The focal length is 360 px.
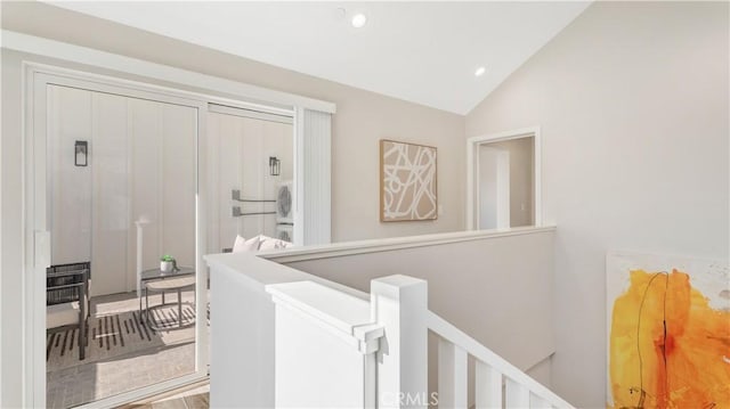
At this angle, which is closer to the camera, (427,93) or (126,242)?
(126,242)

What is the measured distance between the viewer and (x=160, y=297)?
103 inches

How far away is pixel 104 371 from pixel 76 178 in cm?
128

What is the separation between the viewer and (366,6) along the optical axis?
2.69 meters

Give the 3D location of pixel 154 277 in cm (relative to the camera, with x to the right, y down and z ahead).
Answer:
(-153, 53, 261)

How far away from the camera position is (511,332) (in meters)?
2.86

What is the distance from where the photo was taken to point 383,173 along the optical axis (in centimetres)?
364

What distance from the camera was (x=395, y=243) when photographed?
2012mm

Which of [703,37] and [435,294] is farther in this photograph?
[703,37]

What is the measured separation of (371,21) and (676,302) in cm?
319

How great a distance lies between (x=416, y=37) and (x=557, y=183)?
192 centimetres

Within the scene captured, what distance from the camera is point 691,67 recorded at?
271 cm

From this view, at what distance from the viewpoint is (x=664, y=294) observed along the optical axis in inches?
110

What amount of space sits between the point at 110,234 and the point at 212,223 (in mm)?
660

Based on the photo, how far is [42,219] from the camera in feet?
6.90

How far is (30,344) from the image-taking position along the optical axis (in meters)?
2.06

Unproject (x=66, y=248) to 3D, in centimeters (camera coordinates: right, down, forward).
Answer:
(-187, 28, 225)

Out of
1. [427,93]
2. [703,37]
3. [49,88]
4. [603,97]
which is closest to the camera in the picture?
[49,88]

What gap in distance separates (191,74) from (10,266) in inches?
60.5

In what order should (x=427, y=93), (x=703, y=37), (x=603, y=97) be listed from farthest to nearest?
(x=427, y=93), (x=603, y=97), (x=703, y=37)

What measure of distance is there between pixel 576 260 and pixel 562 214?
0.44 m

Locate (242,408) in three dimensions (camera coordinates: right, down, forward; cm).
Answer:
(-42, 70, 122)

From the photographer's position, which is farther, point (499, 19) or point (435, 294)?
point (499, 19)
